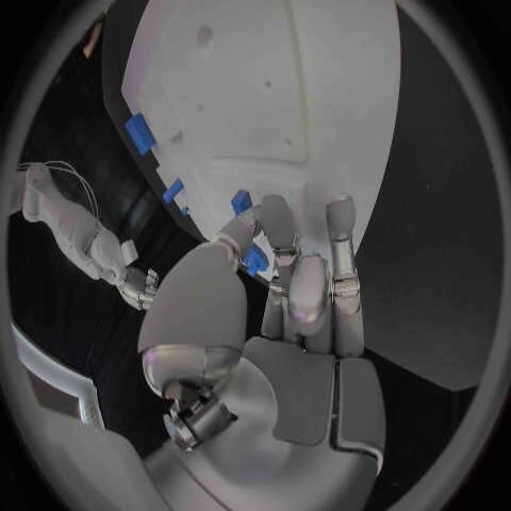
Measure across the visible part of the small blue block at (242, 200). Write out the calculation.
True size ≈ 1.9 cm
Edges: (232, 206), (250, 196)
Size in pixels = sqrt((250 - 232)^2 + (206 - 196)^2) = 21 px
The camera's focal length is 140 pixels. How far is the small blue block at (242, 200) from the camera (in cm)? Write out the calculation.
Depth = focal length * true size / size in pixels = 140 * 1.9 / 21 = 12.7 cm
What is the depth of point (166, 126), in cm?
11.9
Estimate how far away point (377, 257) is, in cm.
10.4
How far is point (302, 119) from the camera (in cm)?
6.6
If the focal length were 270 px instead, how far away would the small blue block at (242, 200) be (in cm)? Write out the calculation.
Depth = focal length * true size / size in pixels = 270 * 1.9 / 21 = 24.4 cm
